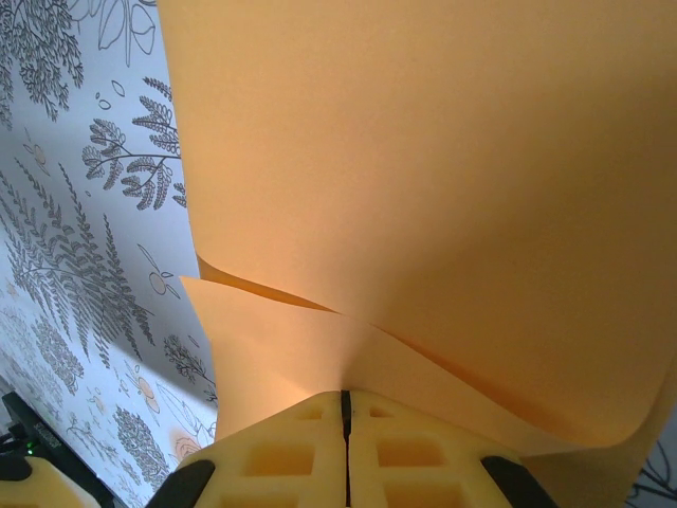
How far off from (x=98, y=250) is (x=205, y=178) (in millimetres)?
82

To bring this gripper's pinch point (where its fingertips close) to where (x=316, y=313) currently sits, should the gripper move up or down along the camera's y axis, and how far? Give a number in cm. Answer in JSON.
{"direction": "up", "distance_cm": 2.3}

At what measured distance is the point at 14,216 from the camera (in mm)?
198

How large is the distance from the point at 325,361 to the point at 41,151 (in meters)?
0.136

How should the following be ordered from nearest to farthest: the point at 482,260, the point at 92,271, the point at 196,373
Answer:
the point at 482,260
the point at 196,373
the point at 92,271

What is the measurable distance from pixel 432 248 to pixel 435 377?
2.5 centimetres

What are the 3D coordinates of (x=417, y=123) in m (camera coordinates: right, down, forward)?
(0.011, -0.019, 0.062)

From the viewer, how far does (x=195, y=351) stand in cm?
13.2

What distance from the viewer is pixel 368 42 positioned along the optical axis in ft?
0.202

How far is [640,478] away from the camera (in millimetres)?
60

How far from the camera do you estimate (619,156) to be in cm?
4.9

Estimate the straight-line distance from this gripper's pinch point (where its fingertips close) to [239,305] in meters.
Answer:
0.037

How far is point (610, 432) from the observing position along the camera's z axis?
61 millimetres

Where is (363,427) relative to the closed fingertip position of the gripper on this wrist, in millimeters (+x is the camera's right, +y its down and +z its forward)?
(3, -5, -21)

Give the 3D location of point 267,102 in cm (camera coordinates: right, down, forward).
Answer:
(-1.4, -2.8, 7.6)

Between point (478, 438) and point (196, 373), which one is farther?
point (196, 373)

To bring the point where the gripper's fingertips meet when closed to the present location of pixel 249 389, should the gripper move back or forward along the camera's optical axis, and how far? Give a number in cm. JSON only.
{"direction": "forward", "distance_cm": 2.4}

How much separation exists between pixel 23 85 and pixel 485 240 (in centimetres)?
16.0

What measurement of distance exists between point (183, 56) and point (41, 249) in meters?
0.155

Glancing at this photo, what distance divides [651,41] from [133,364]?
7.39 inches

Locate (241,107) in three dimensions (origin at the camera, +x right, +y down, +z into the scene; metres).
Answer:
(-0.019, -0.028, 0.080)

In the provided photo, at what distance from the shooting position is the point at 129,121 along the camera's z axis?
107 millimetres

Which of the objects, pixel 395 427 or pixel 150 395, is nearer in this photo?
pixel 395 427

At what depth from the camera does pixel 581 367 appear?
6.0 cm

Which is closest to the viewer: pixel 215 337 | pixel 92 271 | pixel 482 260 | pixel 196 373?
pixel 482 260

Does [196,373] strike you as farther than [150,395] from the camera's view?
No

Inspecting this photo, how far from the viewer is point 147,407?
181mm
